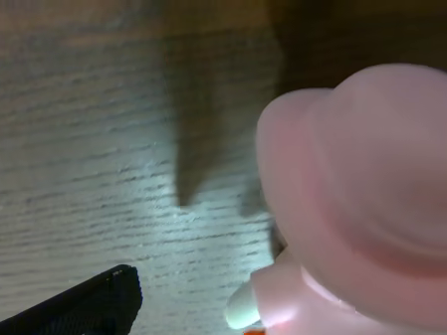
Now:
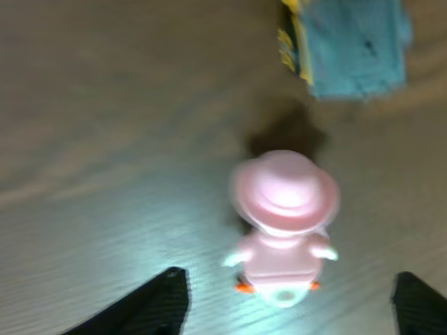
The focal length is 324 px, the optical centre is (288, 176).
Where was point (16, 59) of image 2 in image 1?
out of view
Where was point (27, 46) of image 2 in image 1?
out of view
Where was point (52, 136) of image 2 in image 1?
out of view
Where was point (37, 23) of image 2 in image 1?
out of view
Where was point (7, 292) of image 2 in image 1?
out of view
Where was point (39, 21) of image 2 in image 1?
out of view
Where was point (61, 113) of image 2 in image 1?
out of view
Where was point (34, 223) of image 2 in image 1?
out of view
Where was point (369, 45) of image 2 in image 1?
out of view
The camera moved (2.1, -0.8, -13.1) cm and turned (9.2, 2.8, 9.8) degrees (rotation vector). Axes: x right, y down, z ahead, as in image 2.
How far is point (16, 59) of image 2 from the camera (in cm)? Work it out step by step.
In image 1: out of view, so can't triangulate
Depth by eye ~ 19.4 cm
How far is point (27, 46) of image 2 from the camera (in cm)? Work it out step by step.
In image 1: out of view, so can't triangulate
Depth by eye ~ 19.3 cm
